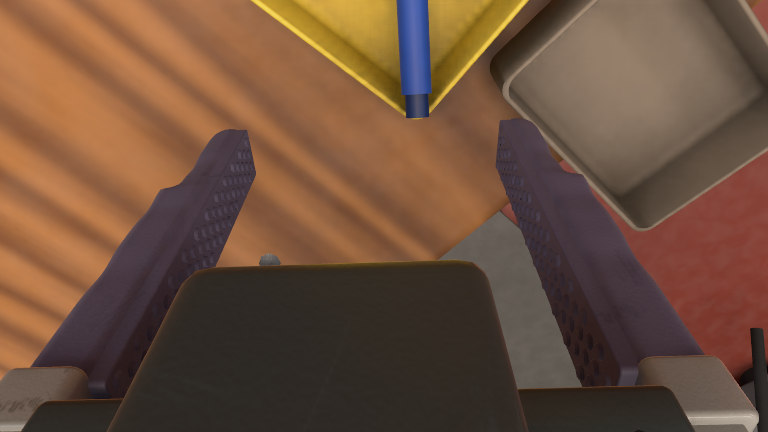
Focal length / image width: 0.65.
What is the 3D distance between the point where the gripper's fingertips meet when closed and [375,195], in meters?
0.185

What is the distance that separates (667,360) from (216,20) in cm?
28.6

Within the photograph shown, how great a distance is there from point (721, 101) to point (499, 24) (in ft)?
0.544

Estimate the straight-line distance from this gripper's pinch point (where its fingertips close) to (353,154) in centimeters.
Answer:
16.9

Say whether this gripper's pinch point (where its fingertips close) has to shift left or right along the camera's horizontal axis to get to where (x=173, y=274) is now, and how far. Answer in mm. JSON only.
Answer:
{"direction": "left", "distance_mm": 41}

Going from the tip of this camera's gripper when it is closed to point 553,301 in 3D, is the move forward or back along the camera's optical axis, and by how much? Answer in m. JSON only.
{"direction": "back", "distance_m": 0.056}

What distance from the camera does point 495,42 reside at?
29.5cm

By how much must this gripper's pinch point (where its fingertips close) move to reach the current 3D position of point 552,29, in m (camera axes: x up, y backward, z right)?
(0.071, -0.087, 0.088)

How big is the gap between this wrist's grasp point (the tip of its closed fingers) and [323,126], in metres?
0.164

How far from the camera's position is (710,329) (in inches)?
58.58

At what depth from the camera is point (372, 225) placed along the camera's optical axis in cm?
36.6

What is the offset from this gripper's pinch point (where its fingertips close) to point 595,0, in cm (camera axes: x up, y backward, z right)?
(8.0, -7.3, 10.4)

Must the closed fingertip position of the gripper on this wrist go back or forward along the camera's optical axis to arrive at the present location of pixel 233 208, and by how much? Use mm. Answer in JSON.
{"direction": "back", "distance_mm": 23}

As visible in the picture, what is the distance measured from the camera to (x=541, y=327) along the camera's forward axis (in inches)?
58.01

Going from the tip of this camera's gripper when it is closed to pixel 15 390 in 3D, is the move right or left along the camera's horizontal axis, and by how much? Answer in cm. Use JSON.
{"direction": "left", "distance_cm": 5.2}

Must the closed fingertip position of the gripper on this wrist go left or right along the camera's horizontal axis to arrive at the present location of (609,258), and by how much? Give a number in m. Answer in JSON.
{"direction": "right", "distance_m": 0.048}

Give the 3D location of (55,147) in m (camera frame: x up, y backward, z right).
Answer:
(0.045, -0.332, -0.216)

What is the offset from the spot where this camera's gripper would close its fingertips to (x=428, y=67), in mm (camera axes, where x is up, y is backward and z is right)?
(53, -89, 26)

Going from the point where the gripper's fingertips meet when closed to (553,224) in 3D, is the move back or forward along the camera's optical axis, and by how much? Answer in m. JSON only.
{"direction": "back", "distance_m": 0.056}

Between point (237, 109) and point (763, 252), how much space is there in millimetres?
1500
